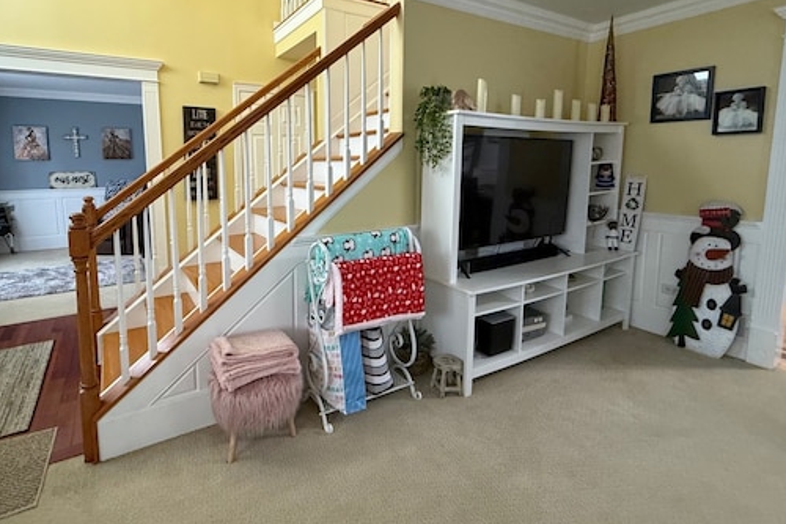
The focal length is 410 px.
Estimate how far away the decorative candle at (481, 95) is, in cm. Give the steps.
Endpoints: (482, 78), (481, 111)
Real size ≈ 21.4 cm
Size in pixels = √((482 - 481)² + (111 - 78)²) = 33 px
Distance = focal length · real size / size in pixels = 410 · 21.4 / 33 = 265.9 cm
